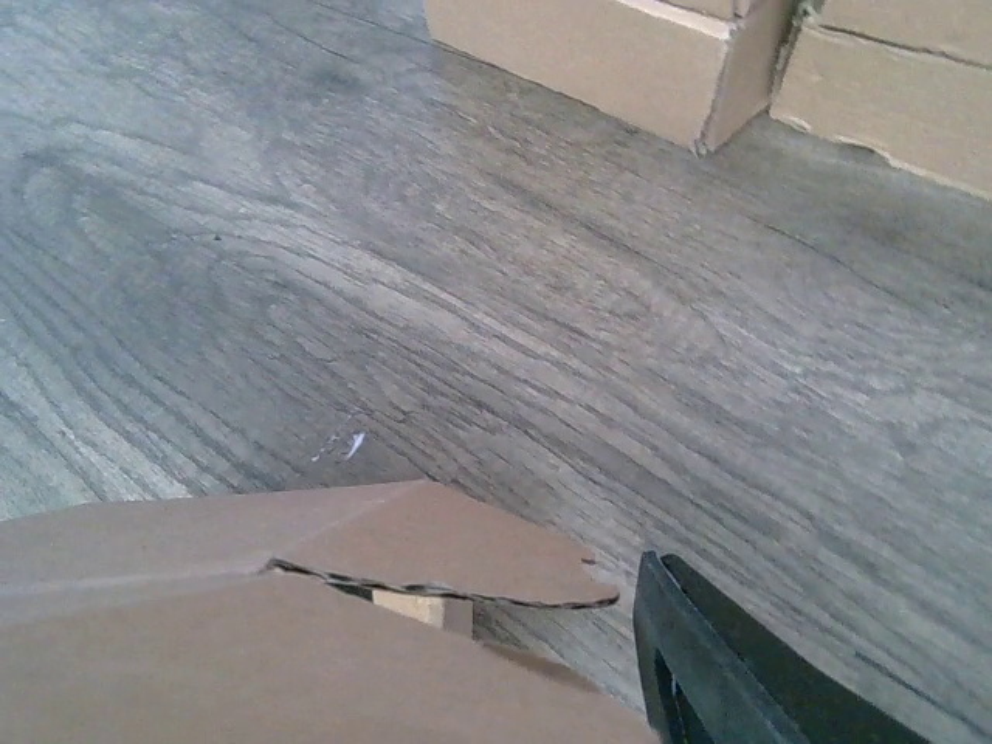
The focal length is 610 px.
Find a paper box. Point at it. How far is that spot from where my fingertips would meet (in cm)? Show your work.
Where the fingertips would meet: pixel (503, 590), depth ≈ 9.5 cm
Paper box: pixel (918, 107), depth ≈ 24.9 cm
Forward = object depth − fingertip depth = 24.9 − 9.5 = 15.4 cm
Right of the fingertips ≈ 17.5 cm
Down from the fingertips ≈ -14.4 cm
Straight-line distance = √(forward² + right² + down²) = √(15.4² + 17.5² + (-14.4)²) = 27.4 cm
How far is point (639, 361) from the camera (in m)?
0.246
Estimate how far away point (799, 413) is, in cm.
22.7
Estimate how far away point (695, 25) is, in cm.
24.2
